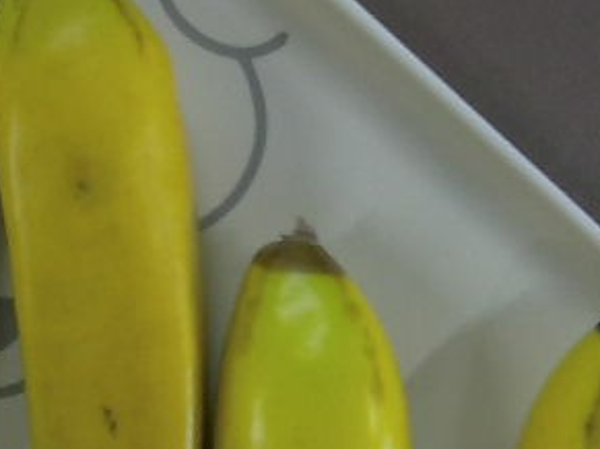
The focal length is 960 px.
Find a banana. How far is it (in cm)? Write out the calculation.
Position in the image: (91, 318)
Edge pixels: (18, 318), (201, 320)
Span in the image = √((201 − 18)² + (320 − 318)²) = 183 px
True span ≈ 3.1 cm
Depth = focal length × true span ÷ span in the image = 960 × 3.1 ÷ 183 = 16.3 cm
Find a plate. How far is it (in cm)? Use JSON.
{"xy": [444, 194], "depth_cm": 19.1}
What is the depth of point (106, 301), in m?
0.157
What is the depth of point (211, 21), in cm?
18.7
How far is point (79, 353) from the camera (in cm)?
15.8
